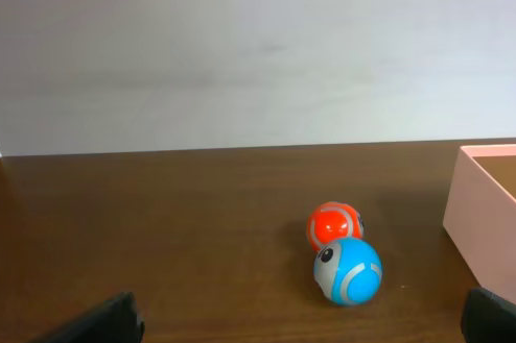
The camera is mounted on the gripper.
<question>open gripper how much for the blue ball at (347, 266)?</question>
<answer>5.6 cm</answer>
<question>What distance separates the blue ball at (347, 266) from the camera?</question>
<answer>27.6 cm</answer>
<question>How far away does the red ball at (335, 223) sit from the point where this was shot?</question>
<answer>32.9 cm</answer>
